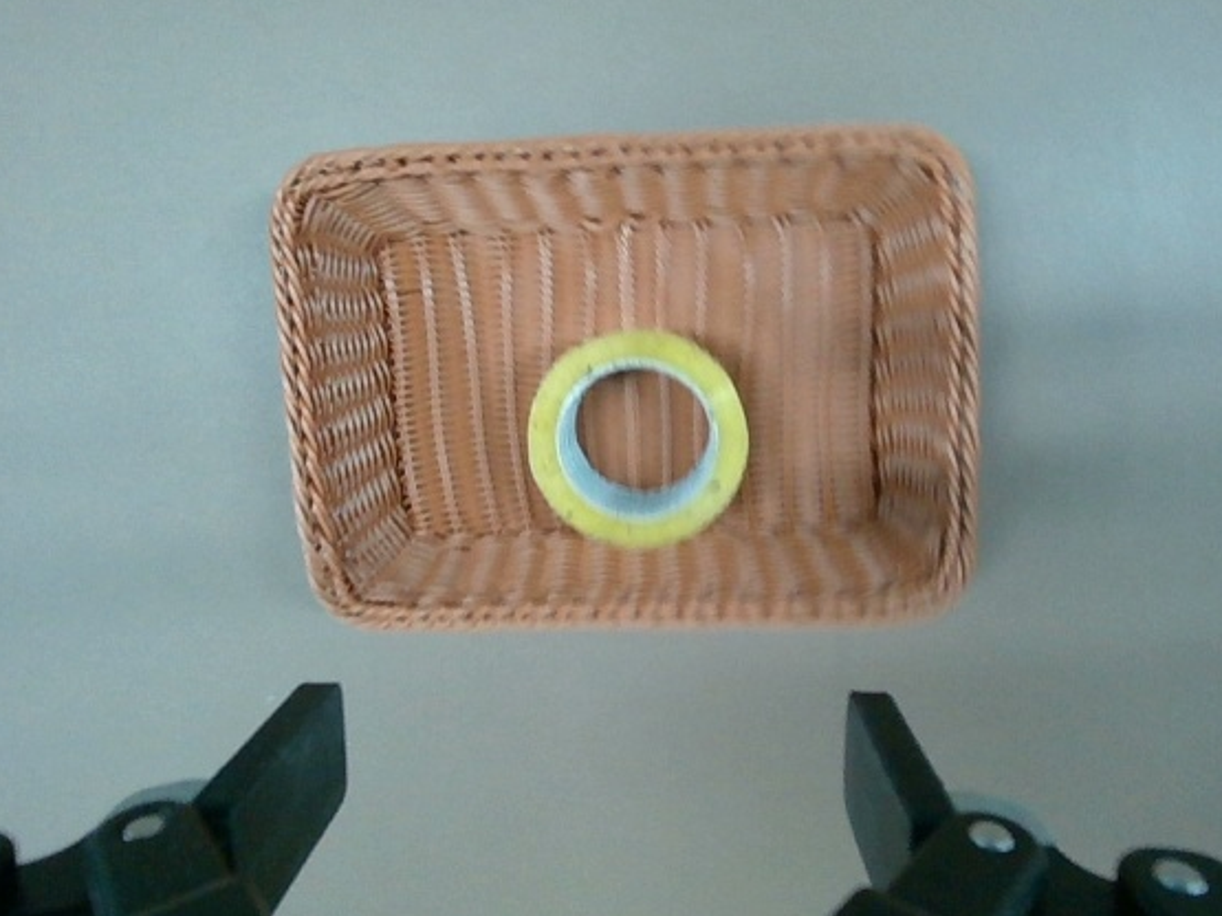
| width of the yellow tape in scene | 0.111 meters |
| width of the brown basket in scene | 0.243 meters |
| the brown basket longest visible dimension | 0.344 meters |
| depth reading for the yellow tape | 0.442 meters |
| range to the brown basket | 0.467 meters |
